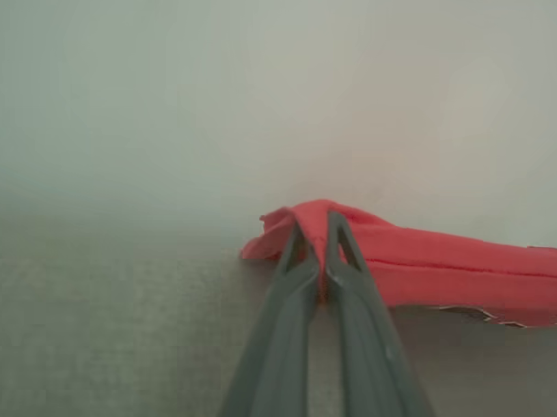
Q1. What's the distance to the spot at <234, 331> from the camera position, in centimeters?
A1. Close to 15.7cm.

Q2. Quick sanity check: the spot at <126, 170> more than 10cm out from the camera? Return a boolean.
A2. true

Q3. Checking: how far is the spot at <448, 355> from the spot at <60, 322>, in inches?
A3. Around 8.2in, point to point.

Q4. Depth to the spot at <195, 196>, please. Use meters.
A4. It's 0.357m away.

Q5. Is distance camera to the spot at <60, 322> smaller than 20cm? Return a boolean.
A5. true

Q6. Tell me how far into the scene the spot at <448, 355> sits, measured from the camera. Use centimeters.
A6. The depth is 19.7cm.

